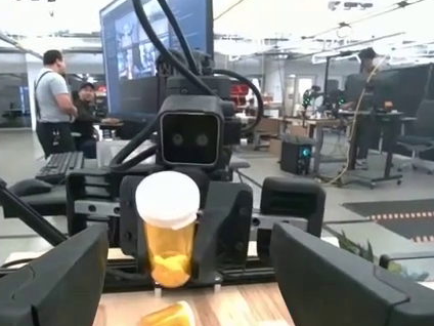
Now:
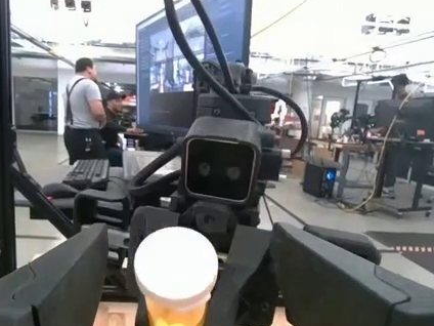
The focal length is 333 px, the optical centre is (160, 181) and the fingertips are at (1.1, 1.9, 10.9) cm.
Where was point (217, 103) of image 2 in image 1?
[183, 83]
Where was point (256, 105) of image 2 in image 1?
[217, 83]
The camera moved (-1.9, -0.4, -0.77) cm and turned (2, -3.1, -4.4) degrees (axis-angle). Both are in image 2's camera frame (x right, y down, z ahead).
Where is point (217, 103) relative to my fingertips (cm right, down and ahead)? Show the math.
Match in image 1: (183, 83)
Lens distortion: small
With the camera's turn undone = (183, 83) rotated by (-2, 3.1, 4.4) degrees = (208, 98)
Disparity in x = 208 - 217 = -9 px, too small to triangulate
Depth: about 26.1 cm
Right of the camera = (x - centre x) * depth / focal length = (217 - 160) * 26.1 / 333 = 4.5 cm
Down from the camera = (y - centre y) * depth / focal length = (103 - 181) * 26.1 / 333 = -6.1 cm
Offset = (right, down, depth) - fingertips = (4.5, -6.1, 26.1) - (1.1, 1.9, 10.9) = (3.4, -8.0, 15.2) cm
Between the fingers? no
